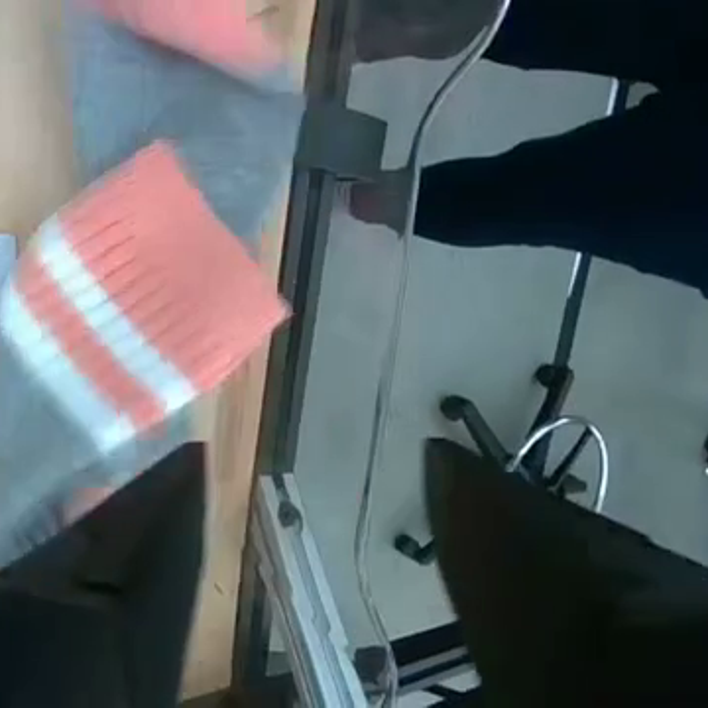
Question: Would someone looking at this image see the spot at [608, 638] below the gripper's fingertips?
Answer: Yes

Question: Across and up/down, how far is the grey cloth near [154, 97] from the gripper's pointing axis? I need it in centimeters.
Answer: Left 5.0 cm; up 6.6 cm

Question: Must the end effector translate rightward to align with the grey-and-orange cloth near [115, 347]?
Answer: No

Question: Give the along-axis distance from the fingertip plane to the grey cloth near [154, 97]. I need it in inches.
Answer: Roughly 5.8 in

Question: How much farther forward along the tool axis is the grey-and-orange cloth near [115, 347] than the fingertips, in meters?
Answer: Roughly 0.119 m

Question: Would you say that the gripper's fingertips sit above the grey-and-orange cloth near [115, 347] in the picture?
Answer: No

